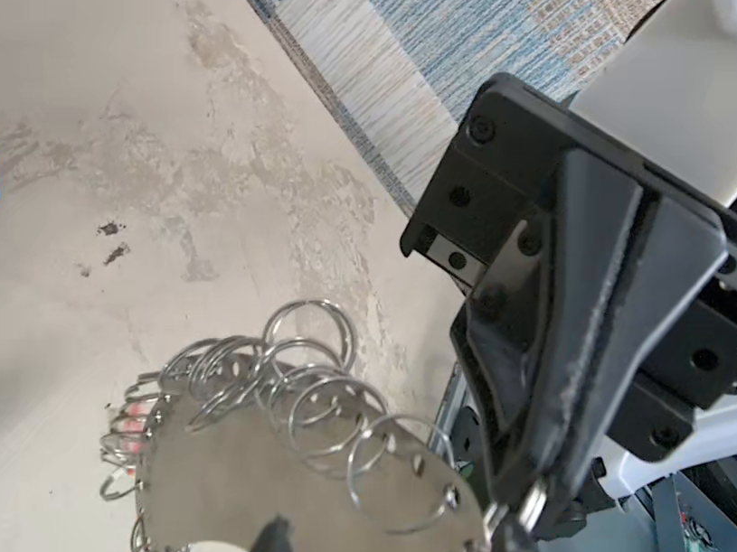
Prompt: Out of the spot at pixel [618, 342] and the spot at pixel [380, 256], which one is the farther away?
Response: spot at pixel [380, 256]

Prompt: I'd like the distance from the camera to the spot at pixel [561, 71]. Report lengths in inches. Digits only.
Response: 26.4

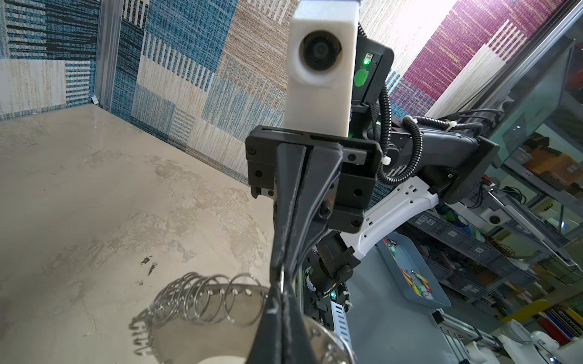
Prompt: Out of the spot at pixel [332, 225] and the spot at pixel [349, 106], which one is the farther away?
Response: spot at pixel [332, 225]

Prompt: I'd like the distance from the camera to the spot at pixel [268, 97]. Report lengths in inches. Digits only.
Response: 25.0

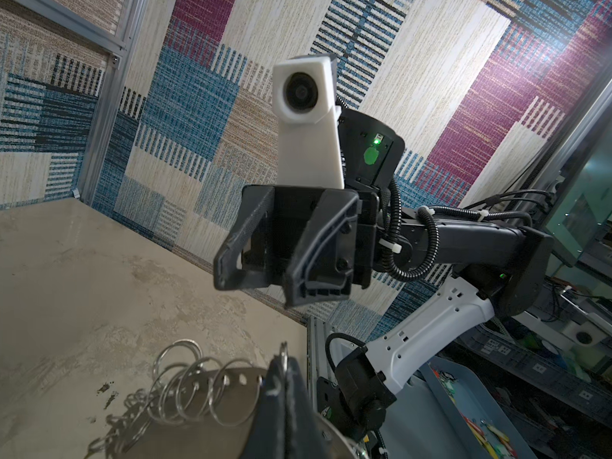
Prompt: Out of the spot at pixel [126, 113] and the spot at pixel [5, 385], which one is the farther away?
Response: spot at pixel [126, 113]

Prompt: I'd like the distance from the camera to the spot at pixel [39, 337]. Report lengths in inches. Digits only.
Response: 13.0

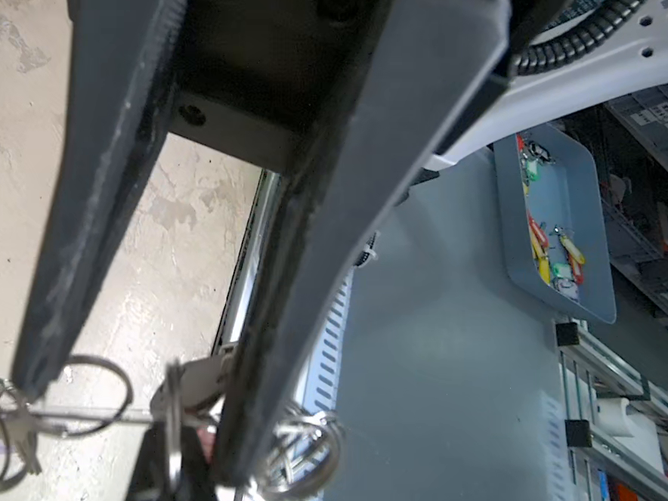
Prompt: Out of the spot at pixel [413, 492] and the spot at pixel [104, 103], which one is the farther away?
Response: spot at pixel [413, 492]

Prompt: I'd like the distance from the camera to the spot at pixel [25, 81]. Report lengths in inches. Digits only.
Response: 14.0

